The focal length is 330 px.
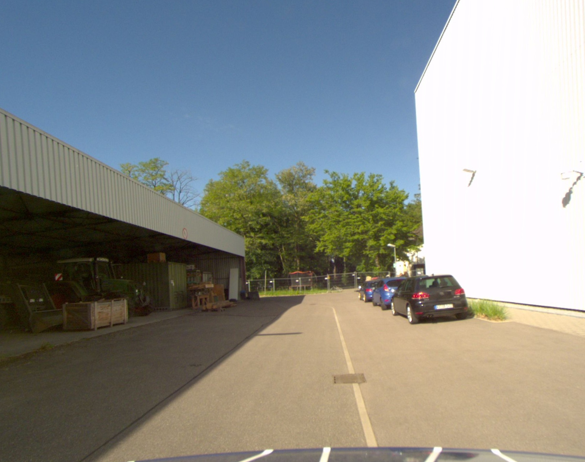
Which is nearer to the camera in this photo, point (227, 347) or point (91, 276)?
point (227, 347)

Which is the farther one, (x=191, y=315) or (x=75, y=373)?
(x=191, y=315)

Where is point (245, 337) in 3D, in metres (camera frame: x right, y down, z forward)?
(-1.38, 3.16, 9.60)

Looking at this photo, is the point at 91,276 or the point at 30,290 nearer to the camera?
the point at 30,290

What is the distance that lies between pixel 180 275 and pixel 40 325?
9.54 meters

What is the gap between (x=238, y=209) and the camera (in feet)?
127

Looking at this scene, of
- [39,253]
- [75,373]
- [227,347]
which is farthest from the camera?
[39,253]

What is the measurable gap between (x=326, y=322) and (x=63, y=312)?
1008 centimetres

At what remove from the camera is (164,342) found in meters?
9.51

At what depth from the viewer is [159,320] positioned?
50.5ft

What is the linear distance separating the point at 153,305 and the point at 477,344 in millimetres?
15215

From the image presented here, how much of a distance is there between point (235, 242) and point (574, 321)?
23.0 metres

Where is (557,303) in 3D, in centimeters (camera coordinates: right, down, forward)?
(817, 217, 907)

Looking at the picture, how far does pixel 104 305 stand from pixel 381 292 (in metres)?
11.0

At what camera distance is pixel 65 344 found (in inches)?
392

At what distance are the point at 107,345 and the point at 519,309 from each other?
13643 millimetres

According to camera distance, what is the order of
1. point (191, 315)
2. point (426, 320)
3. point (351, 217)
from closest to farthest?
point (426, 320) < point (191, 315) < point (351, 217)

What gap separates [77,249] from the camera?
25803mm

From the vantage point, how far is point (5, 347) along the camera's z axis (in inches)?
391

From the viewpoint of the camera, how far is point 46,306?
13373mm

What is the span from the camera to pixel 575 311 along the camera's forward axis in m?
8.36

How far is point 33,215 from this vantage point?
53.5ft

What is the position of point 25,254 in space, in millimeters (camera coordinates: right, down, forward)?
(-17693, 1825, 24135)
